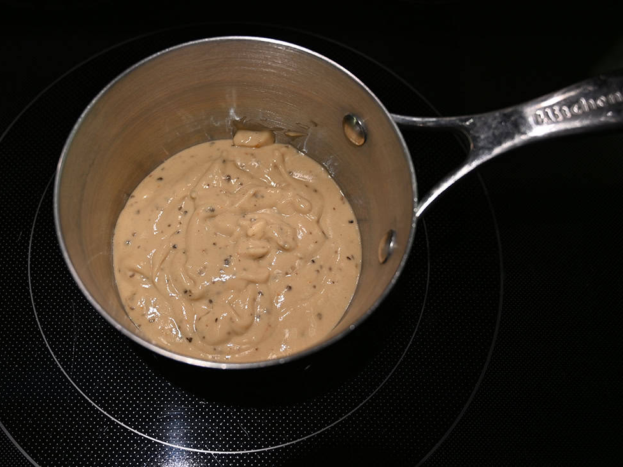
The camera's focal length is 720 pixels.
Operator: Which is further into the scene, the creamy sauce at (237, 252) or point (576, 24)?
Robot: Point (576, 24) lies farther out.
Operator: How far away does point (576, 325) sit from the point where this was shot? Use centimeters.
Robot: Its depth is about 38.2 centimeters.
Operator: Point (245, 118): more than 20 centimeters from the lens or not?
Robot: yes
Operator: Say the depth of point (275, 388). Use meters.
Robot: I'd estimate 0.363 meters.
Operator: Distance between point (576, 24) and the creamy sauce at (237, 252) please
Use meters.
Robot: It's about 0.275 meters.
